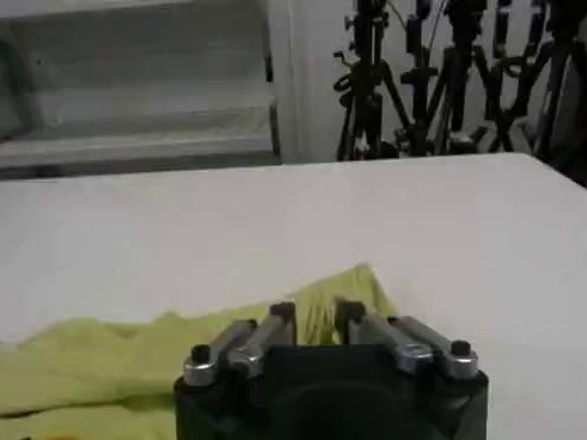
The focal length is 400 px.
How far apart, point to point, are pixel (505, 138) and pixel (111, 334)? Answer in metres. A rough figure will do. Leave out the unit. 1.22
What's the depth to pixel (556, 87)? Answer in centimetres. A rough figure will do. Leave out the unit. 103
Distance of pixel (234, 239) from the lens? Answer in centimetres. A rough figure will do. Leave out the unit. 40
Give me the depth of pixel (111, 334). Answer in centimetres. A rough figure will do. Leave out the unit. 27
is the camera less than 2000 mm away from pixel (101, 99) Yes
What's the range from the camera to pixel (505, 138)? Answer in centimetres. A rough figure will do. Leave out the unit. 117
